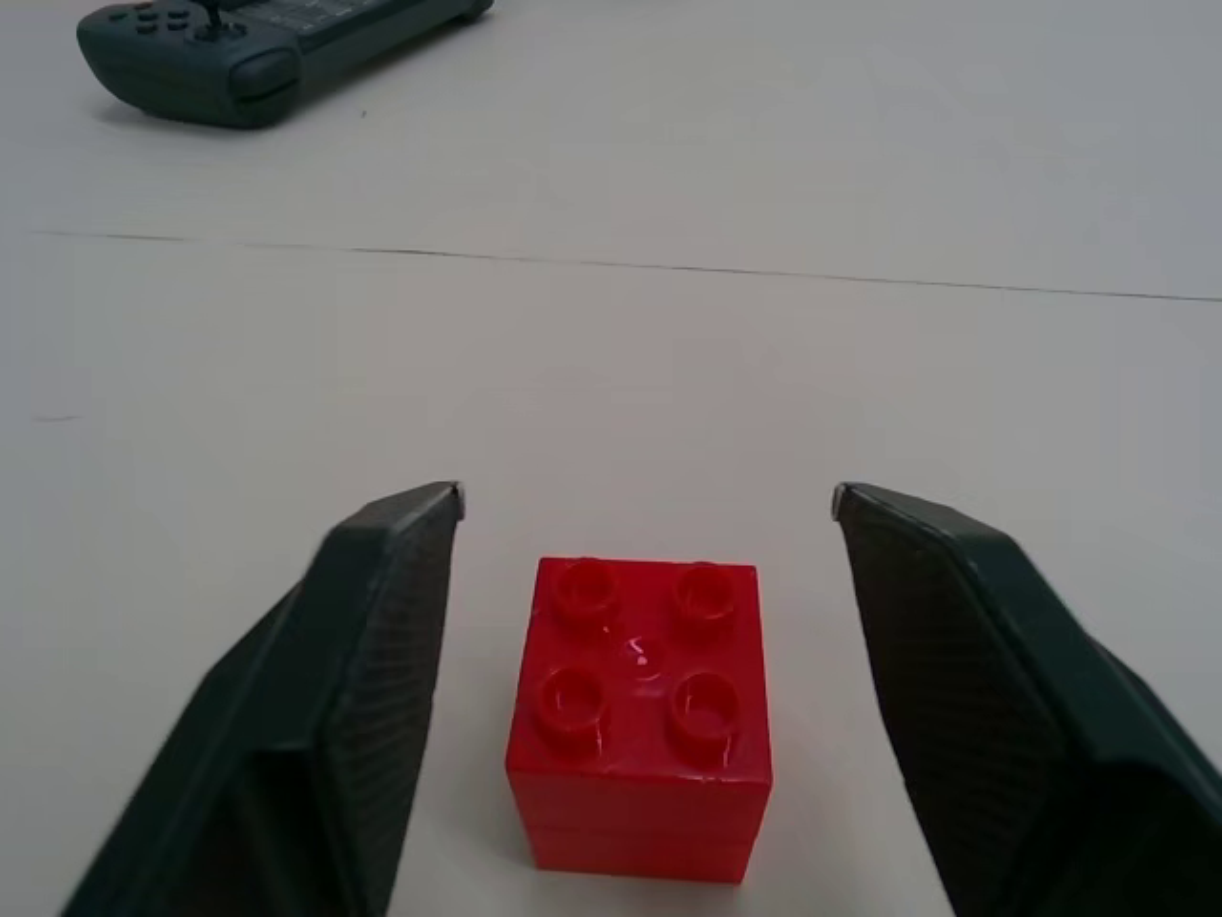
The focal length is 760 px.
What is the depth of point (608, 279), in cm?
22.5
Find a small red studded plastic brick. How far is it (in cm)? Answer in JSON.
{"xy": [638, 759], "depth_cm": 9.1}
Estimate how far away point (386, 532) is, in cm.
7.5
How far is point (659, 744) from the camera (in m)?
0.093
